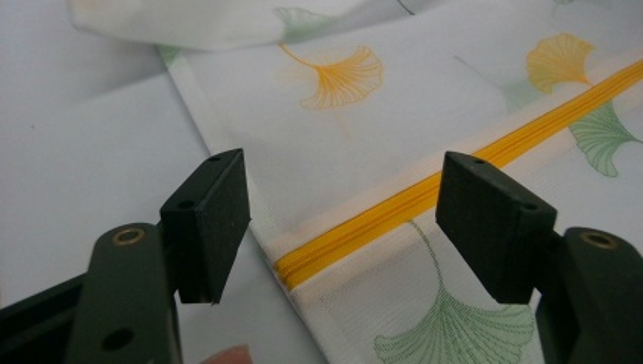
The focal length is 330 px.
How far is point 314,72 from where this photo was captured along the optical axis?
6.90 inches

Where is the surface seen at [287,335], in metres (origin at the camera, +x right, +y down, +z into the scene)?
(-0.012, 0.053, 0.114)

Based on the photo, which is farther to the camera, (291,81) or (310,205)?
(291,81)

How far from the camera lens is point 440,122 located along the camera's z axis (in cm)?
16.2

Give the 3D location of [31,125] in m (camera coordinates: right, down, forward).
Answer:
(-0.138, -0.027, 0.155)

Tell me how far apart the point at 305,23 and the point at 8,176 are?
6.52 inches

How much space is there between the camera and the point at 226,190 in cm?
8.6

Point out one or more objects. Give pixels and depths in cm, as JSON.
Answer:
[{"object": "orange zipper", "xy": [425, 191], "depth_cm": 14.2}]

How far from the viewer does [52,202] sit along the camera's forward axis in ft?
0.45

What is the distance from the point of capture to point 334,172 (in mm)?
145

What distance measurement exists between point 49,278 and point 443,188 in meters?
0.15

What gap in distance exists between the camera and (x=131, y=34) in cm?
18.7

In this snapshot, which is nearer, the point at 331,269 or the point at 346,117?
the point at 331,269

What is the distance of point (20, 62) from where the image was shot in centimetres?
17.5

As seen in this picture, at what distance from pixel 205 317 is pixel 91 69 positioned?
5.84 inches

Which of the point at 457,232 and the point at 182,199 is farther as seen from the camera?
the point at 457,232

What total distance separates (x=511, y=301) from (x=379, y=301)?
48 millimetres

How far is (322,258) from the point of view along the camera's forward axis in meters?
0.12
